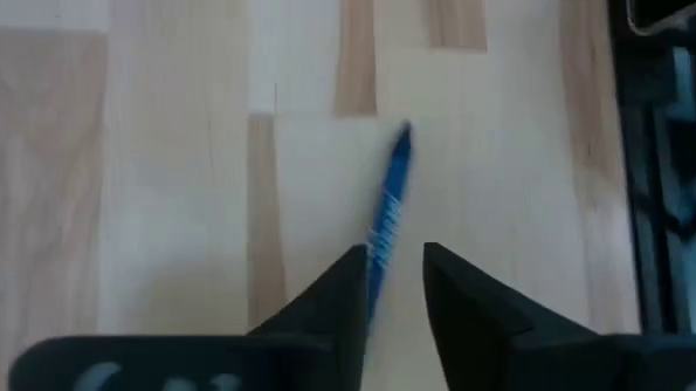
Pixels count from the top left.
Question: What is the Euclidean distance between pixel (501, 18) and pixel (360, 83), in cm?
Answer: 6 cm

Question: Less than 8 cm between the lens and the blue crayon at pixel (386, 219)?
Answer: no

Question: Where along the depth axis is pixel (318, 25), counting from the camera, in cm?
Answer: 13 cm

